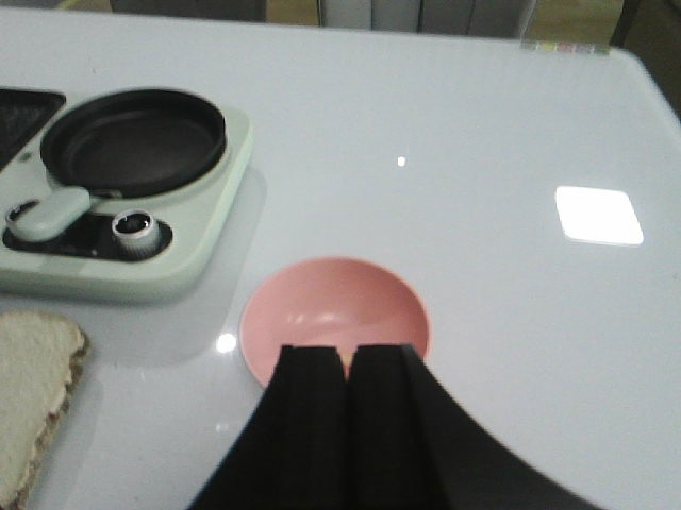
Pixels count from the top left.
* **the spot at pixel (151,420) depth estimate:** 379 mm
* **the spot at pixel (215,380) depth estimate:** 401 mm
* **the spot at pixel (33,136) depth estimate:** 515 mm
